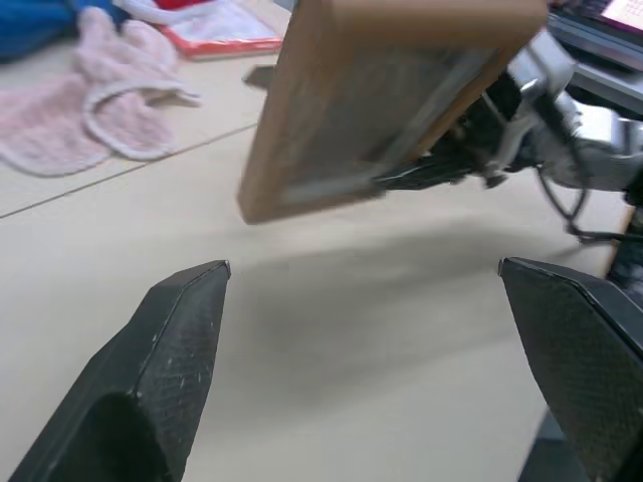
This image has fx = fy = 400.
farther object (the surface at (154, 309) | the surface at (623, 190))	the surface at (623, 190)
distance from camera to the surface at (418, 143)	23 cm
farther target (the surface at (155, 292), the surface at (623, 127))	the surface at (623, 127)
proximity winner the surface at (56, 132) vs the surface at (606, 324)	the surface at (606, 324)
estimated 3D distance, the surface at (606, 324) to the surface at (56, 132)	43 cm
